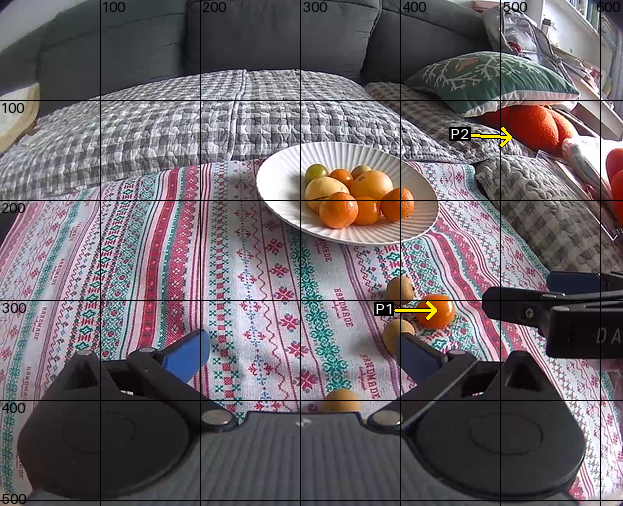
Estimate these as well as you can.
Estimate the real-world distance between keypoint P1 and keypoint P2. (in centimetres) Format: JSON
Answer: {"value_cm": 51.7}
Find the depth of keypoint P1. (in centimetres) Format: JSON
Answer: {"value_cm": 22.7}
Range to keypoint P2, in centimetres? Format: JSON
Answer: {"value_cm": 46.1}
